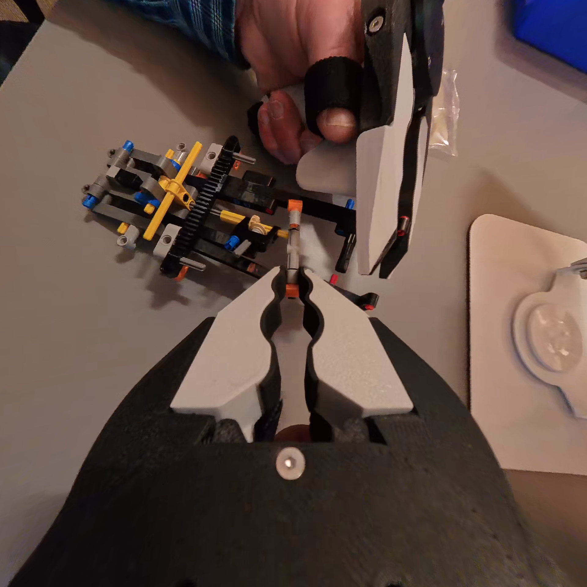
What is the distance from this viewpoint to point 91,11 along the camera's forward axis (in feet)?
0.653

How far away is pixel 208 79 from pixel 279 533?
290 mm

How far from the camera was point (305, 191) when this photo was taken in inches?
8.30

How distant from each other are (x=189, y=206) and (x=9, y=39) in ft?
0.949

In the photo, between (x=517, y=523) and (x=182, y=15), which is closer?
(x=517, y=523)

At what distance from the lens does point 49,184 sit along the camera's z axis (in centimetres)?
17.0

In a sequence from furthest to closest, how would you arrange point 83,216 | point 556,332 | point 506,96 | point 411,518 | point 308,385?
1. point 506,96
2. point 556,332
3. point 83,216
4. point 308,385
5. point 411,518

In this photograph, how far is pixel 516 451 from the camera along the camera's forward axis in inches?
8.03

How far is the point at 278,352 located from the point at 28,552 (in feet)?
0.564

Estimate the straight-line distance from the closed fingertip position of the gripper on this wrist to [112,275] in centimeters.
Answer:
12.5

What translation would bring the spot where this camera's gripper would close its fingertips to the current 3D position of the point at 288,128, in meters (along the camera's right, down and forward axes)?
(-0.004, -0.093, 0.009)

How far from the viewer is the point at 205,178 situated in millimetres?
162

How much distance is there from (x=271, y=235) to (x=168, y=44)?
208mm

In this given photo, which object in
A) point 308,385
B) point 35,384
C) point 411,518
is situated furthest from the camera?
point 35,384

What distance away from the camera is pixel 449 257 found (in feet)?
0.756

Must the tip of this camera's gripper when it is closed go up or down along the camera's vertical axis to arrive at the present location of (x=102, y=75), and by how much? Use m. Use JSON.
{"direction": "up", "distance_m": 0.155}

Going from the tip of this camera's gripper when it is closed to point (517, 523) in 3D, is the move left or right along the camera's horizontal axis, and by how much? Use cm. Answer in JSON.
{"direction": "right", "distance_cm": 4.1}

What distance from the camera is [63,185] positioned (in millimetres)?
172

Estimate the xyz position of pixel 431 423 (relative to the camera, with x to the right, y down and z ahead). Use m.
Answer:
(0.034, 0.032, 0.061)

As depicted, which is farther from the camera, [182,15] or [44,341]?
[182,15]

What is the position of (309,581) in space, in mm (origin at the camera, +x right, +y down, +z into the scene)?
(2, 43, 37)

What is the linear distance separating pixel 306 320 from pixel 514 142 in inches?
13.70

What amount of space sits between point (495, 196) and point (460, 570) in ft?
1.053

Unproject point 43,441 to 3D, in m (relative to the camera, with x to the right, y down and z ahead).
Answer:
(-0.146, 0.087, 0.144)

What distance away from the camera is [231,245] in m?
0.143

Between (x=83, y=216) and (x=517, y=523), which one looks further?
(x=83, y=216)

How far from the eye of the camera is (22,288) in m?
0.156
